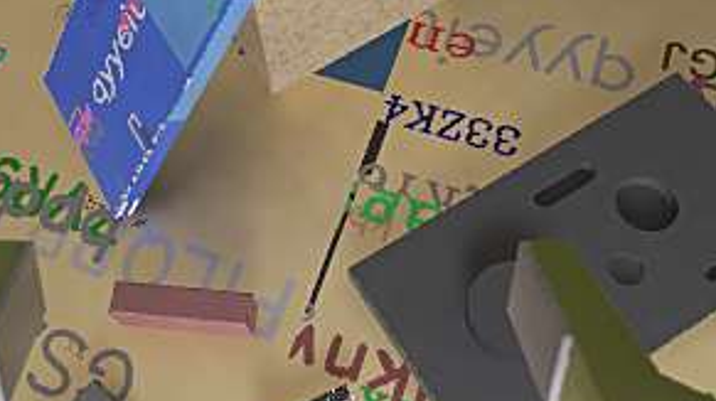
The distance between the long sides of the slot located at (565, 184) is 0.9 centimetres.
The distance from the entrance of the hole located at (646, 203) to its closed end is 0.8 centimetres.
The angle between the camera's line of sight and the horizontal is 67 deg.
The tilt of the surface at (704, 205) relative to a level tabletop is 0 deg.
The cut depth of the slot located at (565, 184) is 0.5 centimetres.
